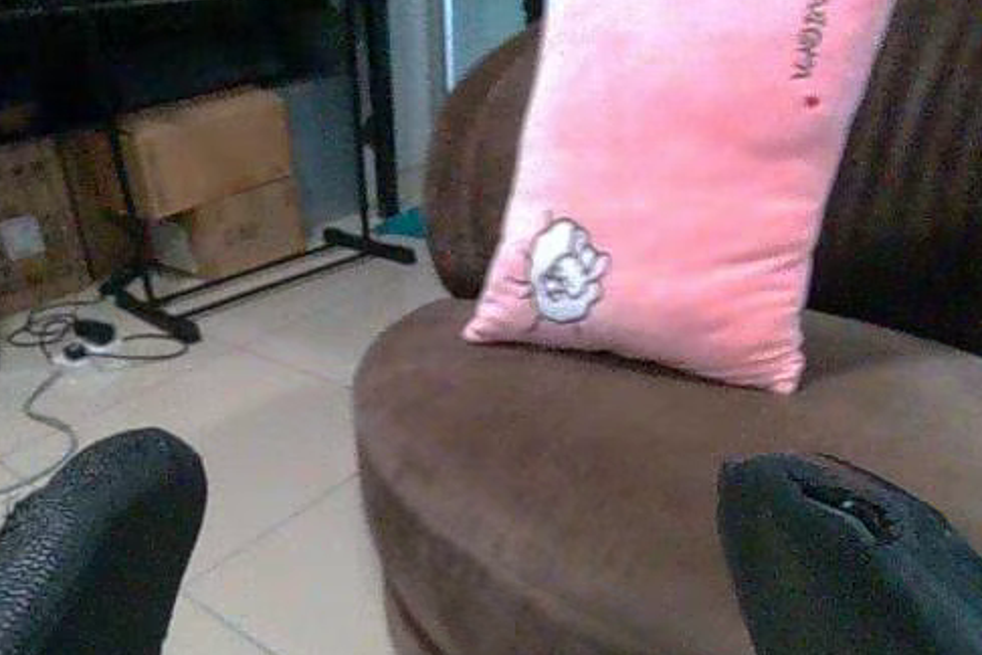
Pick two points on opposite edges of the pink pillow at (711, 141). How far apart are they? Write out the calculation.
Real size ~ 23.9 cm
Edges: (531, 100), (832, 169)
Size in pixels = sqrt((832 - 531)**2 + (169 - 100)**2) = 309 px
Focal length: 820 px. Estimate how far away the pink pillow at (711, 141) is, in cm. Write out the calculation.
Depth = focal length * real size / size in pixels = 820 * 23.9 / 309 = 63.4 cm
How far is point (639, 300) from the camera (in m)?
0.65
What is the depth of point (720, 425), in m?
0.60
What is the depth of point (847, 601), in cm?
7.6
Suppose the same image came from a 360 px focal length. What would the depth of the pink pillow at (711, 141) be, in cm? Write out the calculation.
Depth = focal length * real size / size in pixels = 360 * 23.9 / 309 = 27.8 cm
